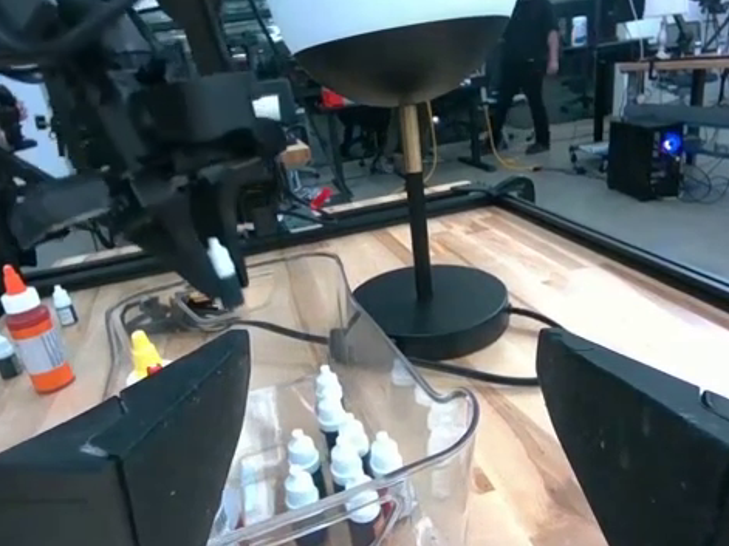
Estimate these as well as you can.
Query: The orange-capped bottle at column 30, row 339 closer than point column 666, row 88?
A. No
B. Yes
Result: B
